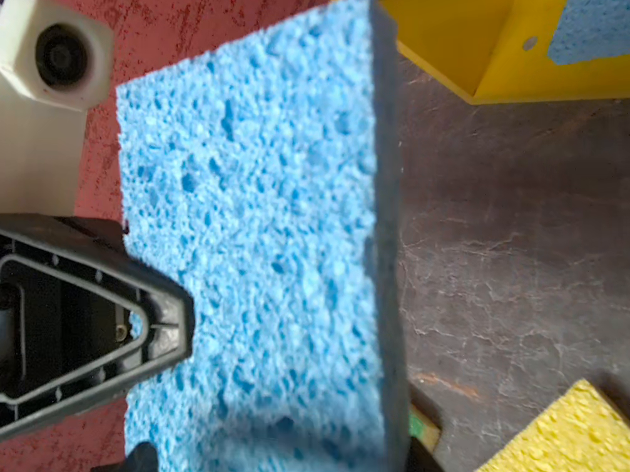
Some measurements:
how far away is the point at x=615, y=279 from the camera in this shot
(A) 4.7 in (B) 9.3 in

(B)

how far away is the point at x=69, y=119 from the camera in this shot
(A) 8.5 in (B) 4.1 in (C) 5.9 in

(C)

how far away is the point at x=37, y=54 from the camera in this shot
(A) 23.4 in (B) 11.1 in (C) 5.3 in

(C)

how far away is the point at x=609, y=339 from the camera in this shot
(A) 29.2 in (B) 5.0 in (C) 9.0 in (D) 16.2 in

(C)

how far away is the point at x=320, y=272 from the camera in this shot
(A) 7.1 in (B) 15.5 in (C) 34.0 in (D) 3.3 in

(D)

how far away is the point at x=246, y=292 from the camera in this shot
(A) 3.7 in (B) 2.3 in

(A)

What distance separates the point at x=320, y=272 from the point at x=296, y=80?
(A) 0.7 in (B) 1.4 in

(B)

